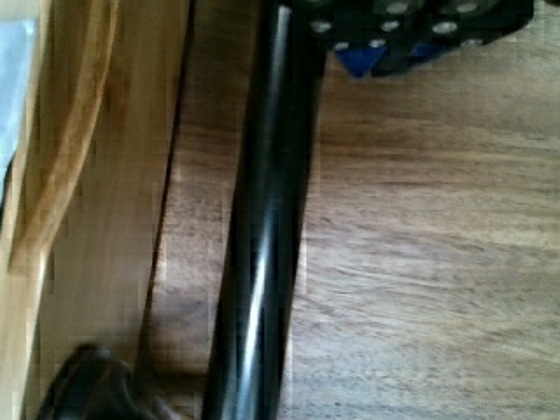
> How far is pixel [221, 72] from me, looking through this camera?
approx. 22.9 centimeters
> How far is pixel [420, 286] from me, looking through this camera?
approx. 21.5 centimeters
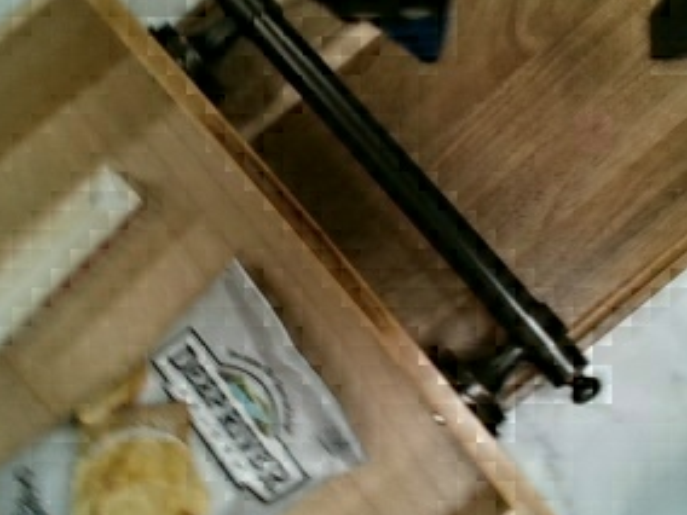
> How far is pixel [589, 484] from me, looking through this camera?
approx. 41.4 centimeters
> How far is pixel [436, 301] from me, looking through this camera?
approx. 42.7 centimeters
